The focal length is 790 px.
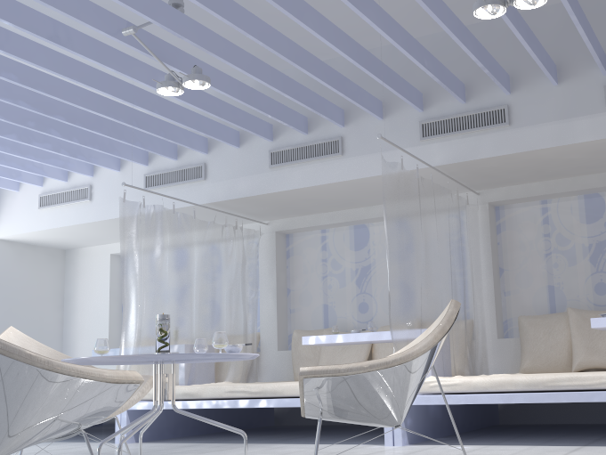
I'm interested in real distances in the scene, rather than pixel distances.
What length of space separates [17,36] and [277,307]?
12.1 ft

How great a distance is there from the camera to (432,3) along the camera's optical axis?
4.49 metres

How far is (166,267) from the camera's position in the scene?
258 inches

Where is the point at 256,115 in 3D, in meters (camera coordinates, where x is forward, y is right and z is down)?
(6.99, -0.40, -0.99)

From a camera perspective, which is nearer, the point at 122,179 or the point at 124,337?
the point at 124,337

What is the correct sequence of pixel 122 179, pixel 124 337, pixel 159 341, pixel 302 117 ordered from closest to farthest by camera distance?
pixel 159 341, pixel 124 337, pixel 302 117, pixel 122 179

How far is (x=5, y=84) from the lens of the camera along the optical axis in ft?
19.0

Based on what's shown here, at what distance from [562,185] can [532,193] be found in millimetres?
260

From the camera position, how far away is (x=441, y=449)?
14.7ft

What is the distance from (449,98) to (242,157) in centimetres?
195

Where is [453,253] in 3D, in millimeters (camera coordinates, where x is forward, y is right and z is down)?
(6126, 1179, 202)

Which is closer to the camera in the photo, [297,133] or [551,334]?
[551,334]

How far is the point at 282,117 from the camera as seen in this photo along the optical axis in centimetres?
635

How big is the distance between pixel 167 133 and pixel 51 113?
0.99 metres

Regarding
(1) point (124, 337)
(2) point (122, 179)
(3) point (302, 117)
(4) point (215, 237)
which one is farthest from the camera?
(2) point (122, 179)

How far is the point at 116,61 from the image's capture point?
5271 millimetres

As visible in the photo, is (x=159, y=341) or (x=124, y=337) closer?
(x=159, y=341)

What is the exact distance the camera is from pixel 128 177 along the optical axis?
7662 mm

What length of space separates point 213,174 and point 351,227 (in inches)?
58.2

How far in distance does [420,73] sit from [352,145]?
791 millimetres

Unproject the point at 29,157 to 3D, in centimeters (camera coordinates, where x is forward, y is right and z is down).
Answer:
(726, -245, -63)

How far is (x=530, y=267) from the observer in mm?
6732

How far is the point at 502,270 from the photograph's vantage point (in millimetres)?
6859
